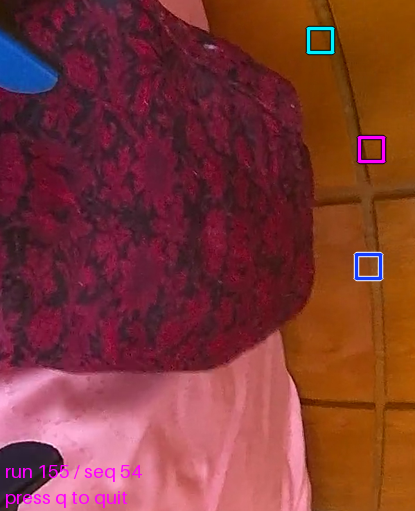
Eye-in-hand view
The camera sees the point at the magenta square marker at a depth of 59 cm.
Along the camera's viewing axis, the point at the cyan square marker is 54 cm out.
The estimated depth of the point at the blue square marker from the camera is 66 cm.
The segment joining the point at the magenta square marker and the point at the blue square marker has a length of 19 cm.
